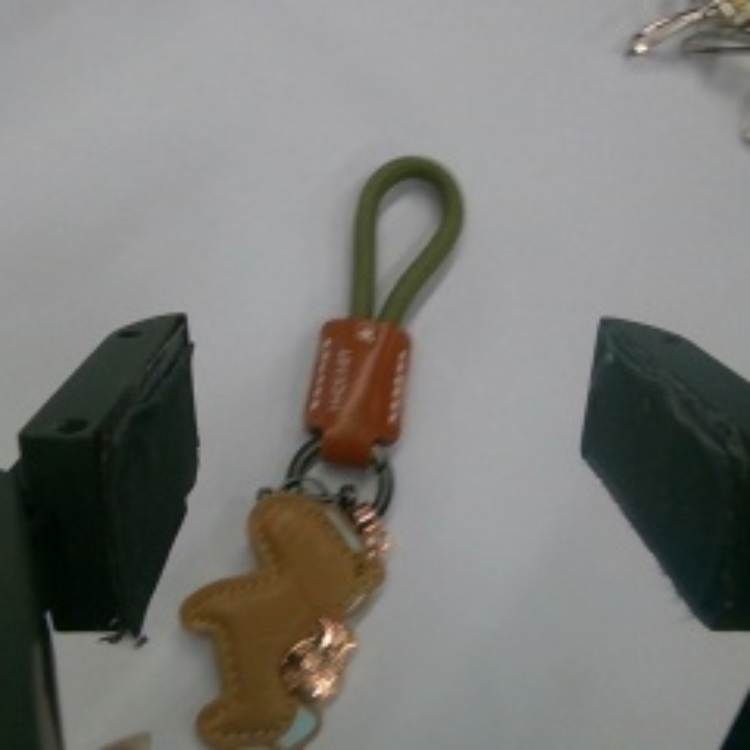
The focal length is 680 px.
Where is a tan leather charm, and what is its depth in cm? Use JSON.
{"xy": [270, 614], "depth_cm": 15.5}
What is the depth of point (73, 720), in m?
0.15
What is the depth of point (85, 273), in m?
0.19
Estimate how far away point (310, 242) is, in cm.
20.9
